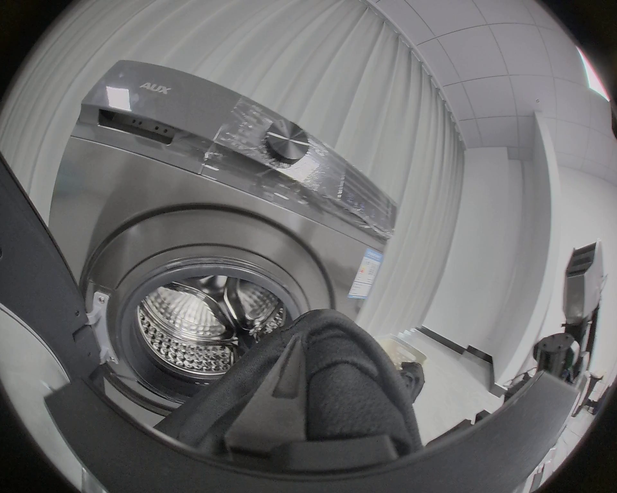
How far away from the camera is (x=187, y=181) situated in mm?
161

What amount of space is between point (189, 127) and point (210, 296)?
19.36 inches

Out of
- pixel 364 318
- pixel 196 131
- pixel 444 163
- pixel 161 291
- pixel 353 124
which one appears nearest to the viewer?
pixel 196 131

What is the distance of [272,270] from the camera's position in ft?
0.83

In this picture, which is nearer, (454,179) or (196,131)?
(196,131)

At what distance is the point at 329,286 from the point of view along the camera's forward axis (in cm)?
31.5

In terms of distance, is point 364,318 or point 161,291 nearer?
point 161,291

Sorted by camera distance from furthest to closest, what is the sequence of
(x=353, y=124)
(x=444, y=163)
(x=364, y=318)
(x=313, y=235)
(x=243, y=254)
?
(x=444, y=163), (x=364, y=318), (x=353, y=124), (x=313, y=235), (x=243, y=254)

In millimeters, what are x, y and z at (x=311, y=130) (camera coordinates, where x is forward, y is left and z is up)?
(675, -12, 533)

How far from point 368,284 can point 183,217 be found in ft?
1.25

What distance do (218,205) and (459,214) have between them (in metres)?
2.80

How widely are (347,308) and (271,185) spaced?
29.9 centimetres

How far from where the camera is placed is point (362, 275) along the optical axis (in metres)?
0.35

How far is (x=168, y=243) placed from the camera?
0.17 meters

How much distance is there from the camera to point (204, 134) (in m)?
0.15

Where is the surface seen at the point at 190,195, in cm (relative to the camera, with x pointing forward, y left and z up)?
(16.8, 14.0, 6.0)

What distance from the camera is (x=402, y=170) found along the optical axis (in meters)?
1.00

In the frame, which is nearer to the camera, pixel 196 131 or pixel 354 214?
pixel 196 131

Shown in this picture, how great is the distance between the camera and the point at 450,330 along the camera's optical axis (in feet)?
5.18

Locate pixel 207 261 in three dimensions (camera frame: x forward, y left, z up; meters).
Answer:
(0.198, 0.133, -0.021)

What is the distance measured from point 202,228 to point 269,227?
0.09 metres

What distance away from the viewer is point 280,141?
0.625 feet

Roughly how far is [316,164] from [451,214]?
89.40 inches
